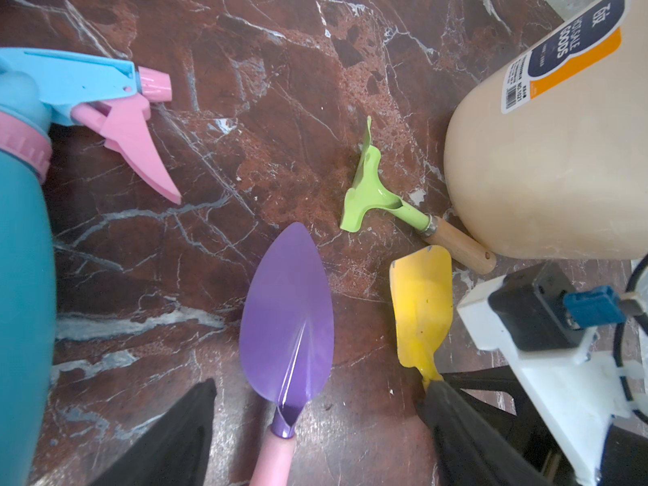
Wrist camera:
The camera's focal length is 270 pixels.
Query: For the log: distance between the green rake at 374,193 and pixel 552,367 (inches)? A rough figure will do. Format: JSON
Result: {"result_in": 6}
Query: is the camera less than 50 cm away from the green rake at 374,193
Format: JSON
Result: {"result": true}
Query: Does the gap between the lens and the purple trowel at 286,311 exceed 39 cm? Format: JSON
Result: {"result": false}
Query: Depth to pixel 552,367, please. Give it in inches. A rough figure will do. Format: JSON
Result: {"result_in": 5}
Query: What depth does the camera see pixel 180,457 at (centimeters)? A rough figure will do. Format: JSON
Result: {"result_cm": 8}
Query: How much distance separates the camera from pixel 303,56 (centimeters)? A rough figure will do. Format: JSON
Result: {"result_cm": 21}
